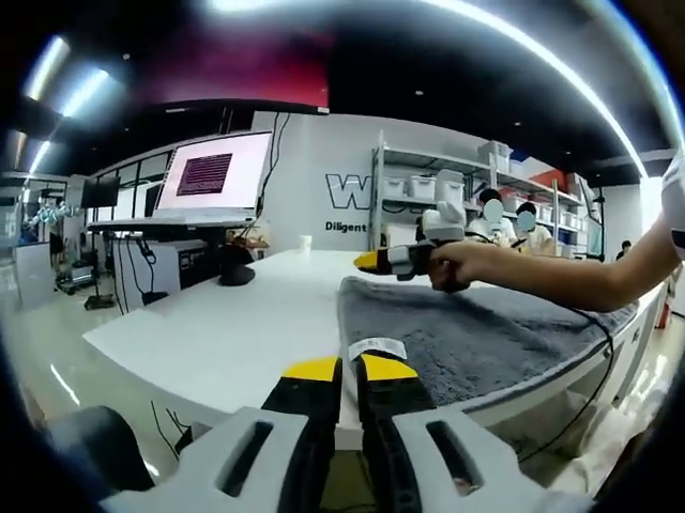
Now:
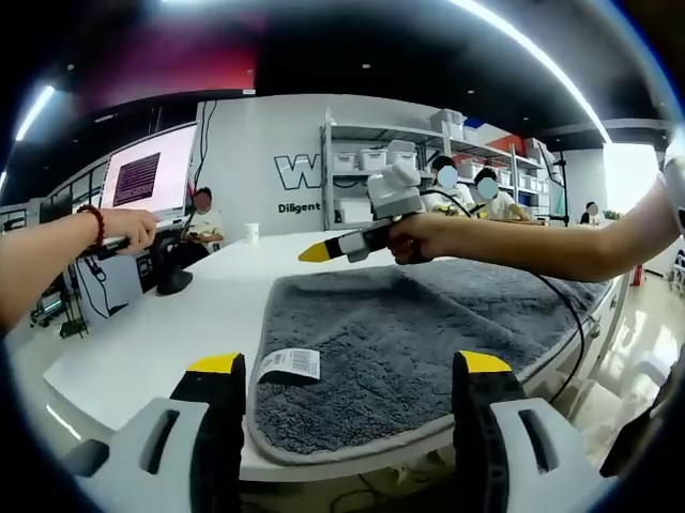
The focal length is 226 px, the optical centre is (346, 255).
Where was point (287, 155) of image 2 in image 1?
[338, 174]
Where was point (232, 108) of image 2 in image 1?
[288, 122]
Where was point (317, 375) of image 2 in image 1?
[405, 358]
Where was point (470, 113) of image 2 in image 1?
[516, 146]
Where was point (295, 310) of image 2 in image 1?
[369, 309]
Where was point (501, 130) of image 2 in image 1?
[544, 164]
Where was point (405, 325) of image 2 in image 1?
[464, 329]
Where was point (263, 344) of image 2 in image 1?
[346, 335]
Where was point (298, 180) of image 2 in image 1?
[347, 199]
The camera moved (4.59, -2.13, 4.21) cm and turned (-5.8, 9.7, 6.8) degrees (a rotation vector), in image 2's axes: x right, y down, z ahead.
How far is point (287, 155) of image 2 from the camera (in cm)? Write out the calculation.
Match in image 1: (338, 174)
Lens distortion: too large to triangulate
Estimated depth ≈ 268.6 cm
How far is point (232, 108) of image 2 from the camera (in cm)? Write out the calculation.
Match in image 1: (288, 122)
Lens distortion: too large to triangulate
Estimated depth ≈ 227.0 cm
